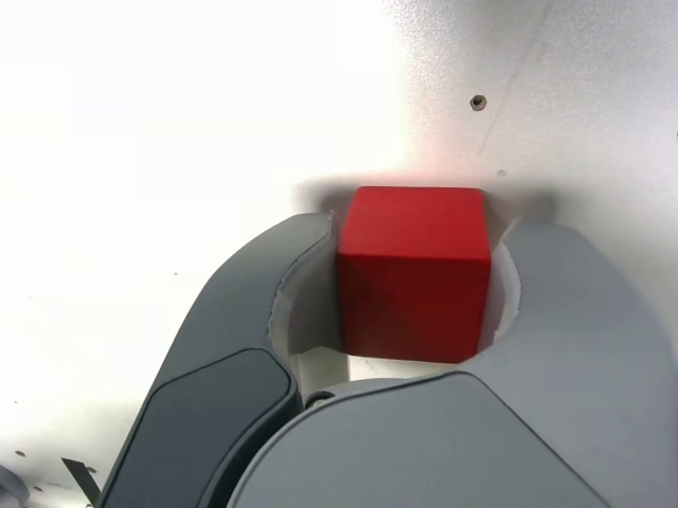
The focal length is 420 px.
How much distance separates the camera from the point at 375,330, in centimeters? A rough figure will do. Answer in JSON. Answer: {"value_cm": 12}
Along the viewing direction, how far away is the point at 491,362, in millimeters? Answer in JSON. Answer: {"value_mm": 64}
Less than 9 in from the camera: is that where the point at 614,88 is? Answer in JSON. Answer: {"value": true}
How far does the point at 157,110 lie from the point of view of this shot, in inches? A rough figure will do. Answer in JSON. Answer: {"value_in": 5}
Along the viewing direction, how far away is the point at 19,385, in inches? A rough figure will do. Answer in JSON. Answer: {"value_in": 11}
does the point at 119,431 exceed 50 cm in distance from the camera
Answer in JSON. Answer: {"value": false}
